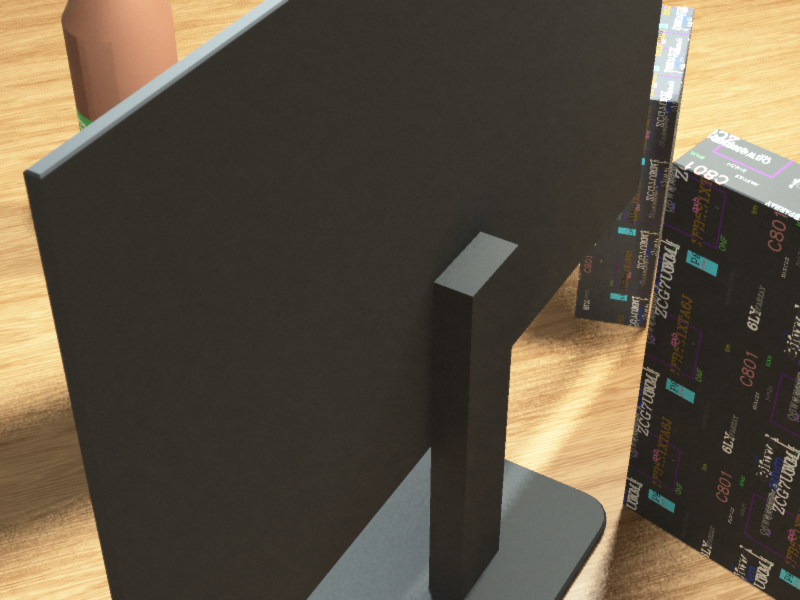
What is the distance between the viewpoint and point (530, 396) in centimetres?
113.0

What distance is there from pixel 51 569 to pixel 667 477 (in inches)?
17.20

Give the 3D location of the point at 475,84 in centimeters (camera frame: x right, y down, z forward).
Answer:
(4.0, -11.6, 76.0)

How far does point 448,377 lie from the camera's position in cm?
83.6

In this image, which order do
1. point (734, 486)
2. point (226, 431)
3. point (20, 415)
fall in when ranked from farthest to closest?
point (20, 415) → point (734, 486) → point (226, 431)

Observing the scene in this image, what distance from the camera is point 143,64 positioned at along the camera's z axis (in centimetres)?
112.2

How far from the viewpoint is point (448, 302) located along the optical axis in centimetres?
80.0

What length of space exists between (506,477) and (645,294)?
8.69 inches

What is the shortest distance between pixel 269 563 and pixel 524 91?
0.307 metres

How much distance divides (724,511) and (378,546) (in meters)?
0.240

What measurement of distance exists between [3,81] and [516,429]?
0.731m

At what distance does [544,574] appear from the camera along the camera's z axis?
3.212 feet

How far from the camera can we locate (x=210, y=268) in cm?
58.7

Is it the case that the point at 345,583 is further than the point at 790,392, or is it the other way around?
the point at 345,583

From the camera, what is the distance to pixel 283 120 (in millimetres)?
599

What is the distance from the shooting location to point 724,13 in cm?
161.6

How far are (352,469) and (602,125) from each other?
32.4cm

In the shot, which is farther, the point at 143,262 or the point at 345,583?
the point at 345,583

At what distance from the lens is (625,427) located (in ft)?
3.619

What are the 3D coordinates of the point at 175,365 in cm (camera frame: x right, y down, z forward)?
(-9.3, 2.7, 58.9)

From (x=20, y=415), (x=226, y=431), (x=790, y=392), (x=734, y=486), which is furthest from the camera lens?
(x=20, y=415)

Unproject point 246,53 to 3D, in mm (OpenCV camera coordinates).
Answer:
(-60, -97, 558)

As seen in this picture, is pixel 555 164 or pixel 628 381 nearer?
pixel 555 164
